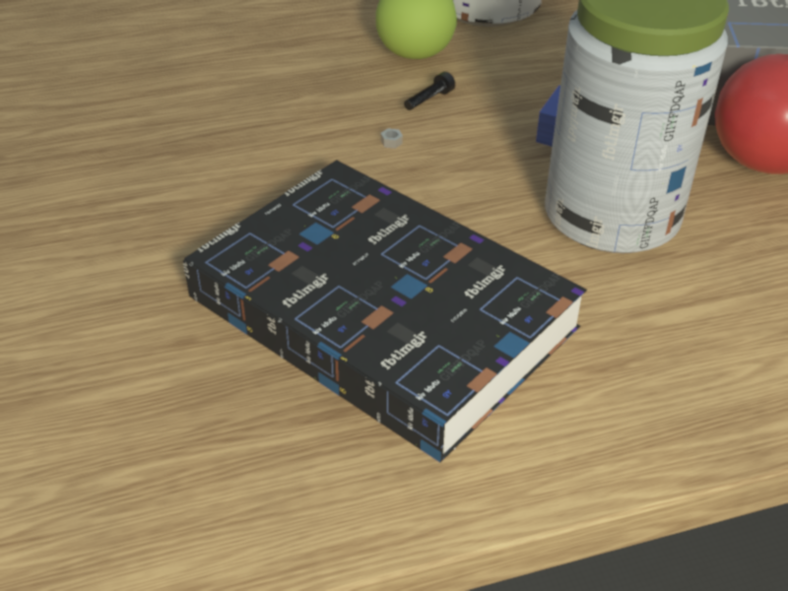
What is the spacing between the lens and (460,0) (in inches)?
31.38

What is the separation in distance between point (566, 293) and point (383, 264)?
9.9 centimetres

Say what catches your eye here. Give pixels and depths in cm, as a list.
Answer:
- nut (391, 138): 68.3 cm
- jar (632, 118): 54.0 cm

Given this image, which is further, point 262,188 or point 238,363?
point 262,188

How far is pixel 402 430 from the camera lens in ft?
1.643

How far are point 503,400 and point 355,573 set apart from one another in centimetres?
12.3

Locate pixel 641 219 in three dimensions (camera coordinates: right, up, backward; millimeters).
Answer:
(140, 43, -584)

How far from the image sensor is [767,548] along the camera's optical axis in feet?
4.428

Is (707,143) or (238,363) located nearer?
(238,363)

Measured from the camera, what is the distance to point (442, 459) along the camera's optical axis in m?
0.493

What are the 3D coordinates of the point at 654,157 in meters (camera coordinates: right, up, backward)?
(0.140, 0.075, -0.555)

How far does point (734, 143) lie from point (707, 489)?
0.256 m

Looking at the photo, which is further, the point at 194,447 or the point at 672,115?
the point at 672,115

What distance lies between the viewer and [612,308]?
0.574m

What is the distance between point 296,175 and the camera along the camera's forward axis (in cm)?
66.3

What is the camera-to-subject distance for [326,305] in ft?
1.748

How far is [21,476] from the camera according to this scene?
1.592ft

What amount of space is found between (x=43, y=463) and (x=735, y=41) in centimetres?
49.4
